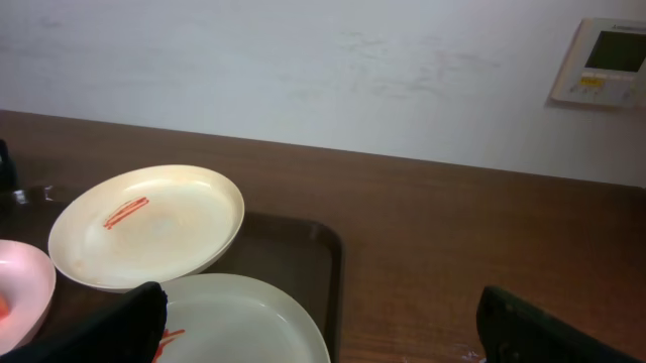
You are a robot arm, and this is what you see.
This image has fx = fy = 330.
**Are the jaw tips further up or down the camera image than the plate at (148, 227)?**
down

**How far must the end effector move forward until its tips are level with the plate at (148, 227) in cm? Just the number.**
23.2

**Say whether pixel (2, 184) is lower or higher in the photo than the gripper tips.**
higher

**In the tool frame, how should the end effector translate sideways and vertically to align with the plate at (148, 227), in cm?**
left by 19.0, down by 12.5

